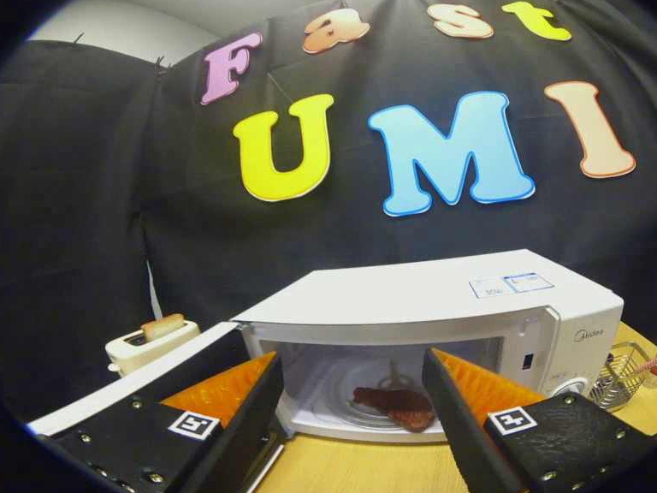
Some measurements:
From the food at pixel (397, 407) to the microwave at pixel (448, 303) it is 19.0 cm.
Of the microwave at pixel (448, 303) and the toaster at pixel (145, 344), nearest the camera position is the microwave.
Point (358, 450) and point (315, 436) are 7.4 cm apart.
From point (578, 156) to the toaster at pixel (145, 344) it is 99.6 cm.
The distance between the lens and point (428, 145) is 57.7 cm.
